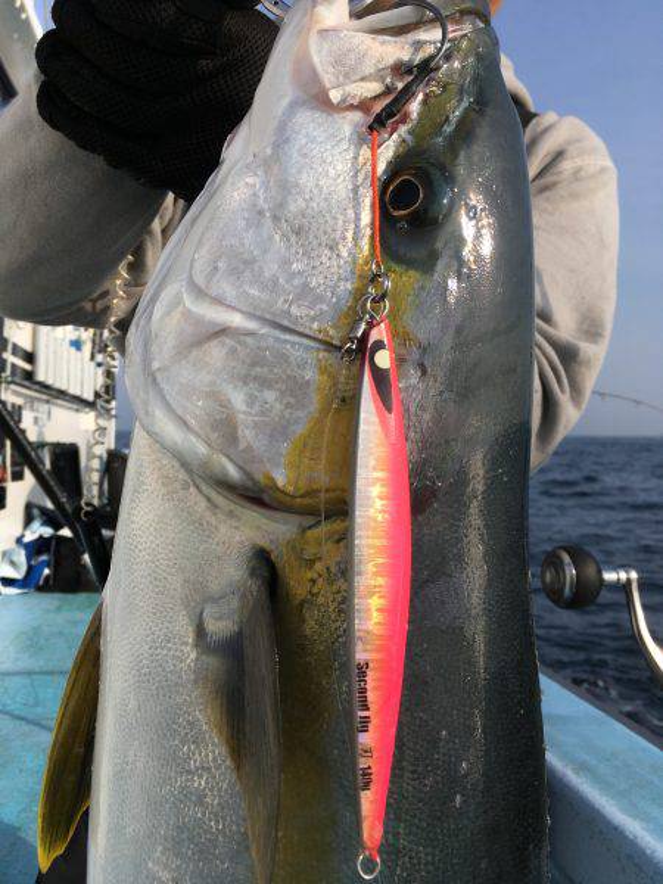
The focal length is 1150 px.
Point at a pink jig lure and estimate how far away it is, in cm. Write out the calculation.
Pixel: (377, 585)
Opposite edges: (373, 877), (386, 320)
Size in the image = √((386 - 373)² + (877 - 320)²) = 557 px
Real size ≈ 17.5 cm
Distance from the camera = focal length × real size / size in the image = 1150 × 17.5 / 557 = 36.1 cm
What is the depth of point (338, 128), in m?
0.42
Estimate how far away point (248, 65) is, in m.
0.45
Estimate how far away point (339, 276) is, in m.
0.42
